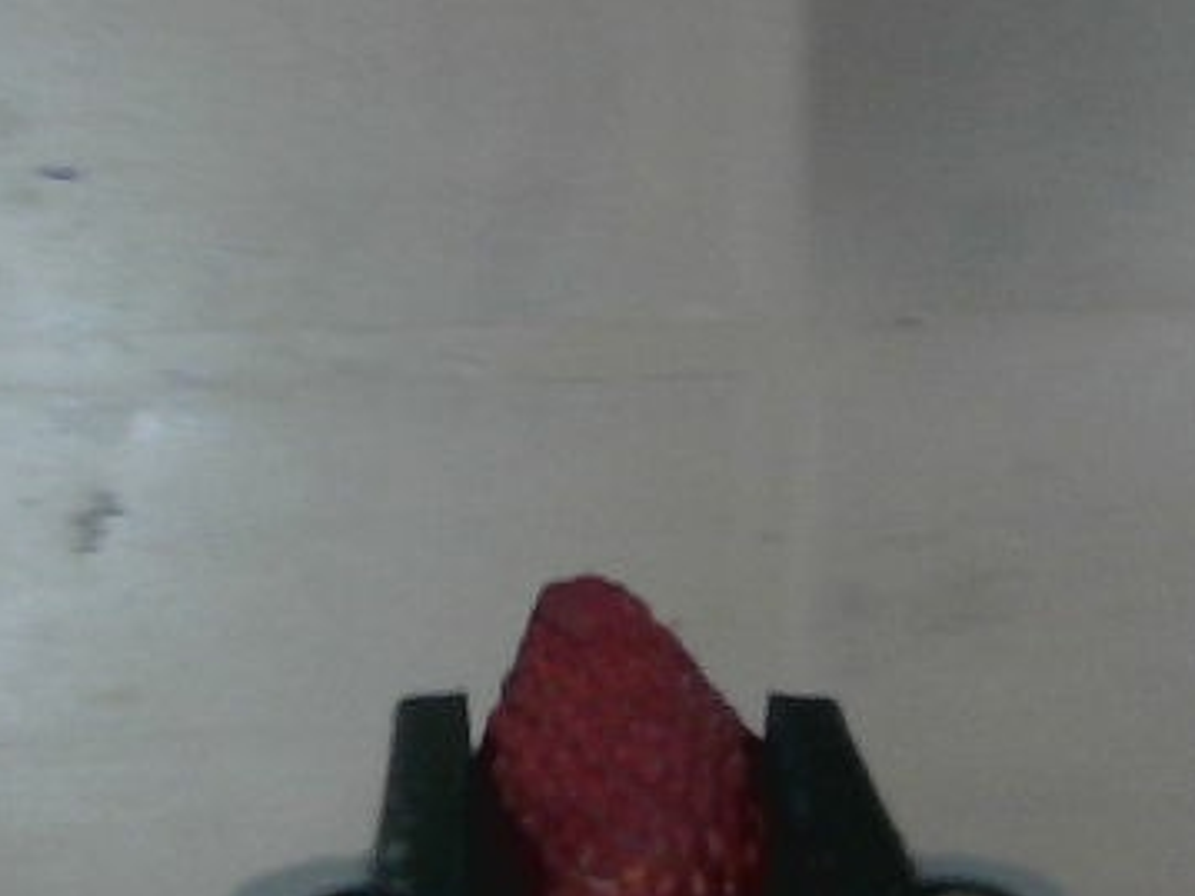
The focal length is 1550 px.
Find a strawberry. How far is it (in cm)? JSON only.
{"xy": [617, 771], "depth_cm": 14.1}
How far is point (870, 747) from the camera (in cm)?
28.1
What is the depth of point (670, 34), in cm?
24.5
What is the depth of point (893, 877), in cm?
12.0
